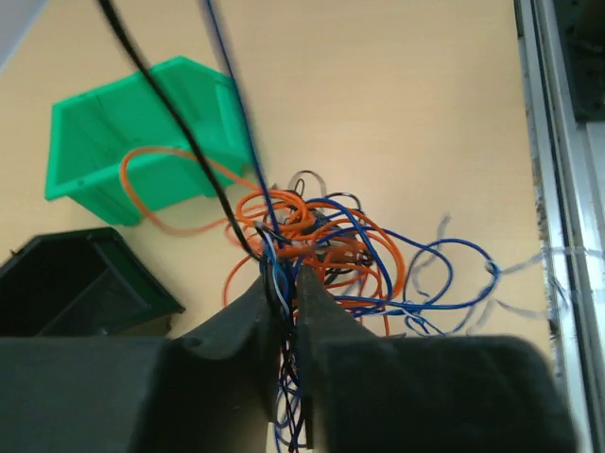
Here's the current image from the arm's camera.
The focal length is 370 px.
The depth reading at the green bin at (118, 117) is 39 centimeters.
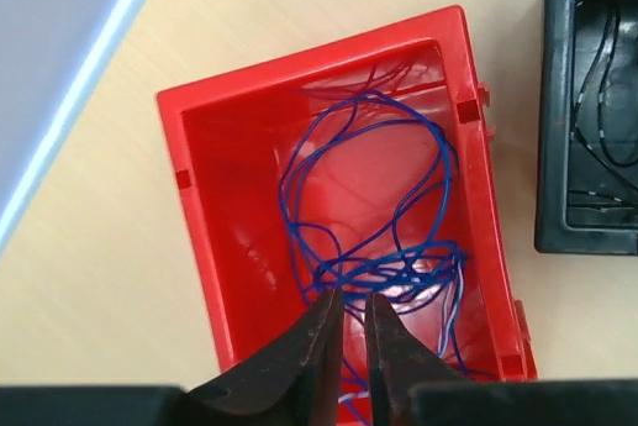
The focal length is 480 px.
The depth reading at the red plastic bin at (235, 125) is 21 centimeters.
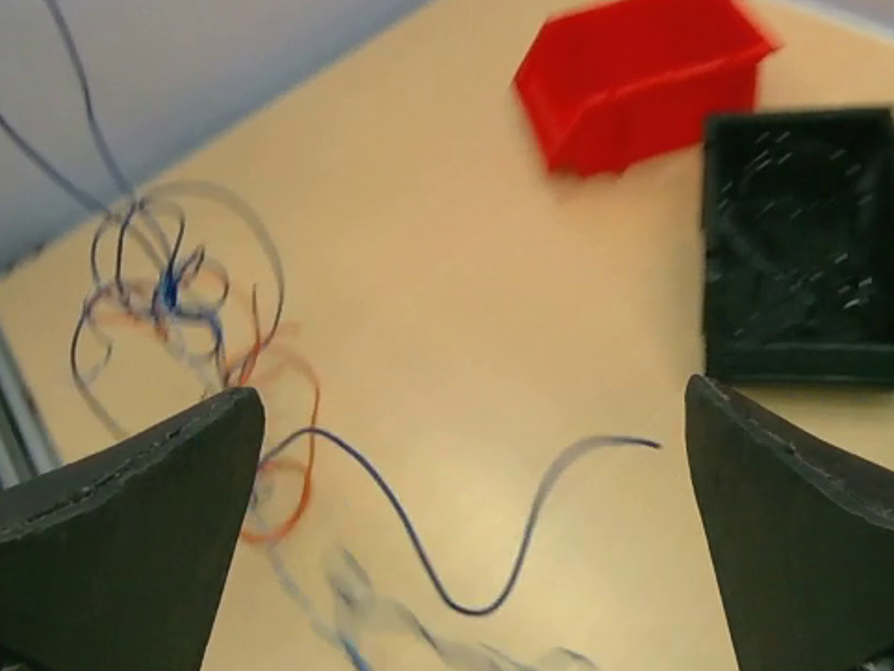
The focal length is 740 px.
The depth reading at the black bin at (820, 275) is 47 centimeters.
